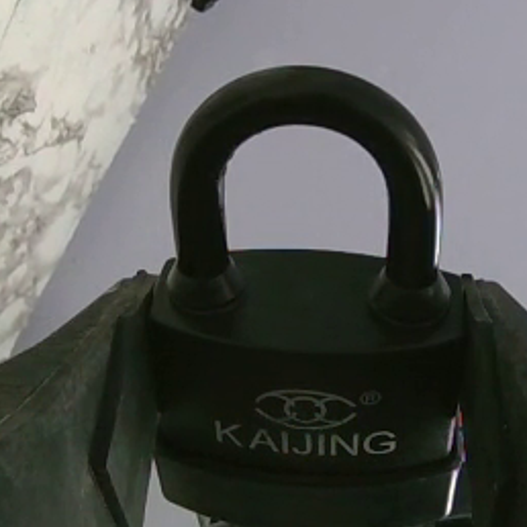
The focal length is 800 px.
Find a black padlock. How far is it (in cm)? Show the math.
Pixel: (307, 366)
Edges: (154, 301), (460, 301)
Apparent size = 460 − 154 = 306 px
True size ≈ 5.1 cm
Depth = focal length × true size / apparent size = 800 × 5.1 / 306 = 13.3 cm
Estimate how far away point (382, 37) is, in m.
0.796
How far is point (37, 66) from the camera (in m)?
0.418
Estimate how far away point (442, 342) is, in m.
0.126
